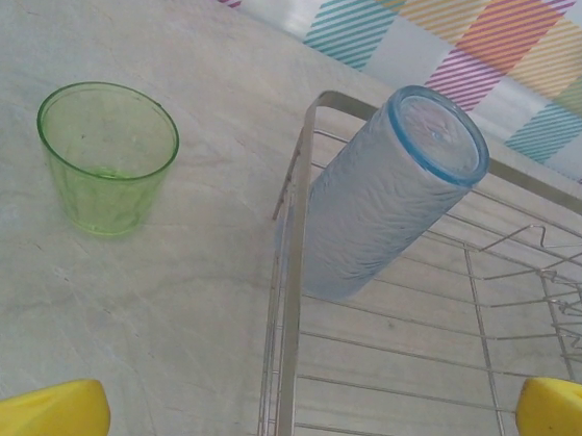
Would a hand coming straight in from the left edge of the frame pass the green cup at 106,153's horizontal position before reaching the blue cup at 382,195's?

yes

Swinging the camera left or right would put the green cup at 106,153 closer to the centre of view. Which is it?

left

